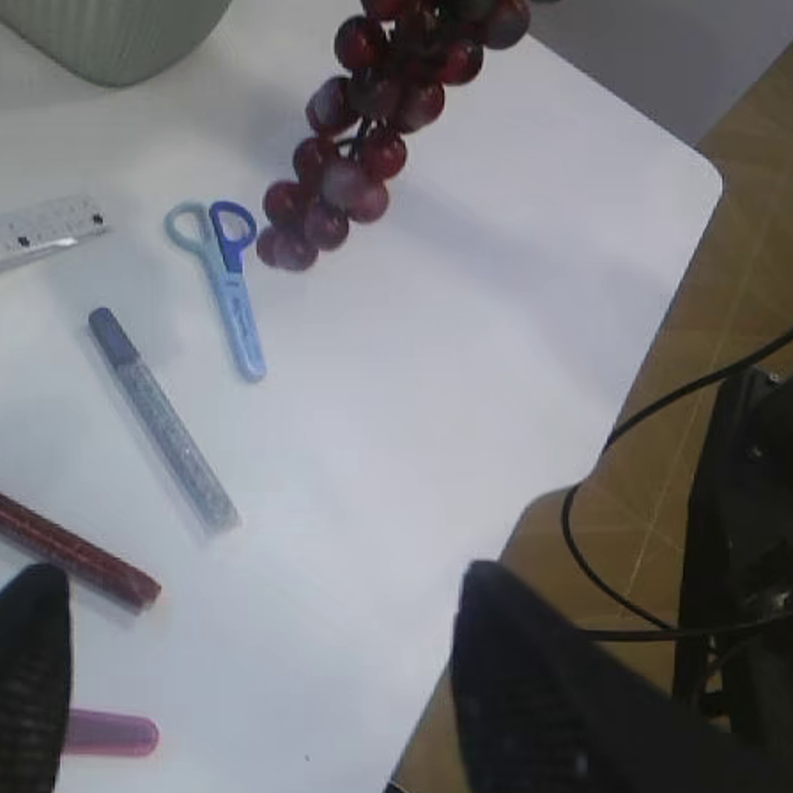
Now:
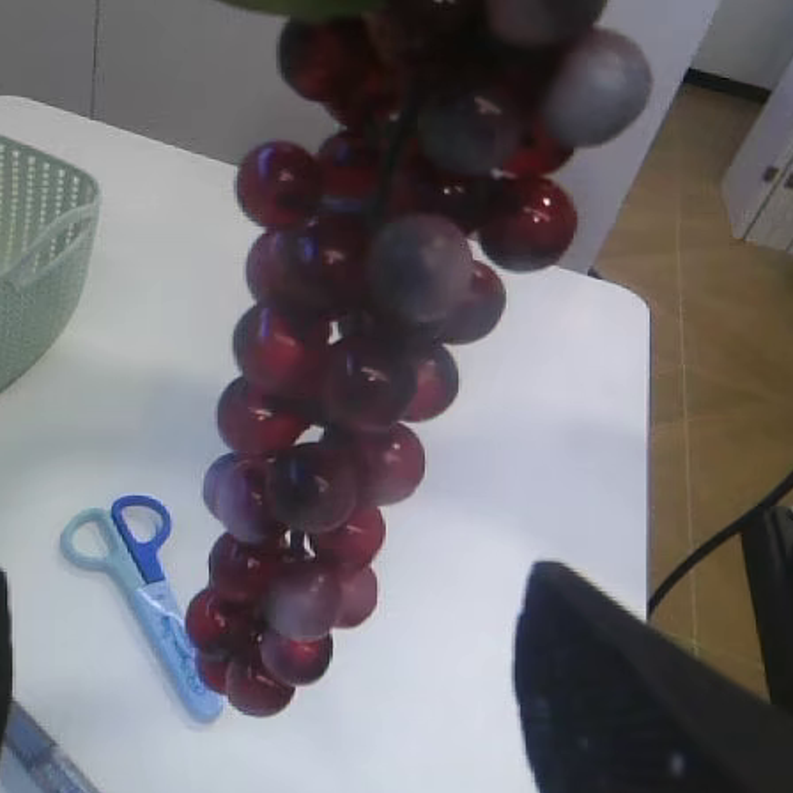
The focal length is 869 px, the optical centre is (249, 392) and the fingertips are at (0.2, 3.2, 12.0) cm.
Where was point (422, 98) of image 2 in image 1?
out of view
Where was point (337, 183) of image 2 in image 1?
out of view
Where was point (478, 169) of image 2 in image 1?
out of view
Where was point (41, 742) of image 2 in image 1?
[129, 349]
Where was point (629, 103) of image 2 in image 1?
out of view
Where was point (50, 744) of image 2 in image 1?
[135, 353]
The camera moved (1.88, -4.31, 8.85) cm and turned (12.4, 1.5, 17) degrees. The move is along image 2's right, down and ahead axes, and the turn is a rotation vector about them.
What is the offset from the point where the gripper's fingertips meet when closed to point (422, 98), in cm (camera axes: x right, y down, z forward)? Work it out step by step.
Same point in image 1: out of view, so can't triangulate
Estimated depth ≈ 14.6 cm
Right of the camera = (x - centre x) × depth / focal length = (422 - 249) × 14.6 / 869 = 2.9 cm
Down from the camera = (y - centre y) × depth / focal length = (98 - 392) × 14.6 / 869 = -4.9 cm
From the fingertips = (right, down, depth) - fingertips = (2.9, -4.9, 14.6) - (0.2, 3.2, 12.0) = (2.7, -8.1, 2.6) cm
Between the fingers? no
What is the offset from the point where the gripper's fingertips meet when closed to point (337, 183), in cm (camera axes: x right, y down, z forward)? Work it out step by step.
Same point in image 1: out of view, so can't triangulate
Estimated depth ≈ 16.3 cm
Right of the camera = (x - centre x) × depth / focal length = (337 - 249) × 16.3 / 869 = 1.7 cm
Down from the camera = (y - centre y) × depth / focal length = (183 - 392) × 16.3 / 869 = -3.9 cm
From the fingertips = (right, down, depth) - fingertips = (1.7, -3.9, 16.3) - (0.2, 3.2, 12.0) = (1.5, -7.1, 4.3) cm
Between the fingers? no
